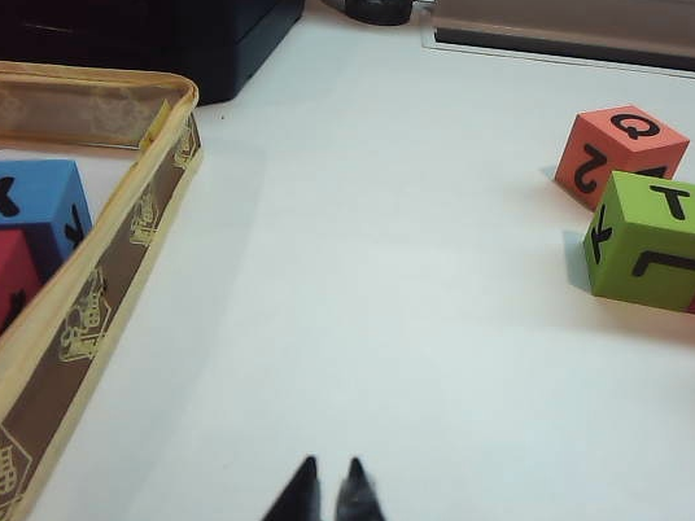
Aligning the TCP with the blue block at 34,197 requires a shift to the left.
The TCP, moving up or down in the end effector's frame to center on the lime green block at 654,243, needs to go 6 cm down.
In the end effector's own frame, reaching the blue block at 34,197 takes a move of 14 cm left, 2 cm down and 16 cm forward.
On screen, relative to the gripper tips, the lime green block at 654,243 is higher.
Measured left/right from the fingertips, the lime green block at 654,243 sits 14 cm right.
